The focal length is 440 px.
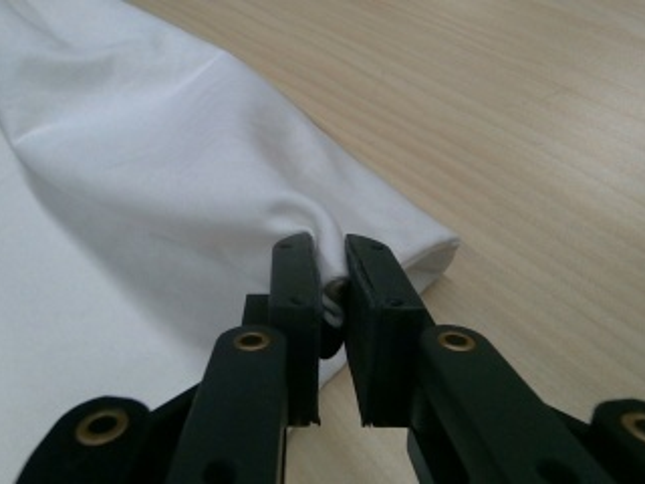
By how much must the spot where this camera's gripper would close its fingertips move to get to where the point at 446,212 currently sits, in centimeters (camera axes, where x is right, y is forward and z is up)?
(5.7, 9.4, 2.0)

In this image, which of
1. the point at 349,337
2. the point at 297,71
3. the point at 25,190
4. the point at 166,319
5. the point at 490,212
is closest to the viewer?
the point at 349,337

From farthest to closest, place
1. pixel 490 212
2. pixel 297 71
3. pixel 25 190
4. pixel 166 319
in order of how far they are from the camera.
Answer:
pixel 297 71 → pixel 25 190 → pixel 490 212 → pixel 166 319

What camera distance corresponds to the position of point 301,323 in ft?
0.246

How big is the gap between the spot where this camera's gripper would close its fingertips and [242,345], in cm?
4.6

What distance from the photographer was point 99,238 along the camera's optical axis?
20.3 centimetres

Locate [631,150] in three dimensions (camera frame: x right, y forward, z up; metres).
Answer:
(0.146, 0.220, 0.044)

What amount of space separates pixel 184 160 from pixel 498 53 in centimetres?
20.5

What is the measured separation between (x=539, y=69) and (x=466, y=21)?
6.1 centimetres

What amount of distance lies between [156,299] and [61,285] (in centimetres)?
5.4

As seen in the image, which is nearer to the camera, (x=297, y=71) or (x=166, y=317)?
(x=166, y=317)

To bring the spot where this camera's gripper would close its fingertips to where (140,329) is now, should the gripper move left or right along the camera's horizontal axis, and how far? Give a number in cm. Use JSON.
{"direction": "left", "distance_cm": 7.7}

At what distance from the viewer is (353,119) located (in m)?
0.245

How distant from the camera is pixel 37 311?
19.0 cm

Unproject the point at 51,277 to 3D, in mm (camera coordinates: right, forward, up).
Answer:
(-130, 199, -17)

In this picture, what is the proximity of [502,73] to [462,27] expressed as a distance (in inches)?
1.97

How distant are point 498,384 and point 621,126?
0.221 metres

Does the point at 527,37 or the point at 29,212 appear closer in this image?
the point at 29,212

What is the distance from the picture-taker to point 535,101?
0.242 metres

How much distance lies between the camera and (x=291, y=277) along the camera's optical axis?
0.275ft

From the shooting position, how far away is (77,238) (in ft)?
0.684

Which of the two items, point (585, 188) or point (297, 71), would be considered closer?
point (585, 188)

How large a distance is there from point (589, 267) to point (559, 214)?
0.027 meters

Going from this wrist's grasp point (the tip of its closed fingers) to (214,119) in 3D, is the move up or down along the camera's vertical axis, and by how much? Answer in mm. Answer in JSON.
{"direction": "up", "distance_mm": 53}

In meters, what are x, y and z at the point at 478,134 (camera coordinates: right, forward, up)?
(0.080, 0.232, 0.055)

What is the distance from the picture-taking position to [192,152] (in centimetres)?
15.8

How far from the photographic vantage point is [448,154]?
226 millimetres
